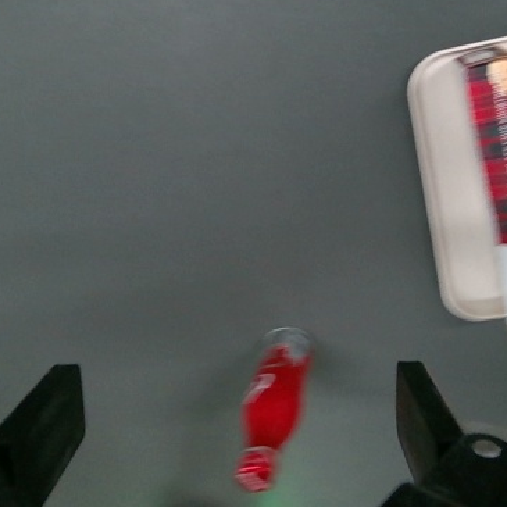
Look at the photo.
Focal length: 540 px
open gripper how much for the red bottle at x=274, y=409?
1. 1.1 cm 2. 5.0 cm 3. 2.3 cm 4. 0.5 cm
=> 2. 5.0 cm
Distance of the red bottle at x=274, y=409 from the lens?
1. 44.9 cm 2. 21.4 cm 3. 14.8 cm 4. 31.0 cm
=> 1. 44.9 cm
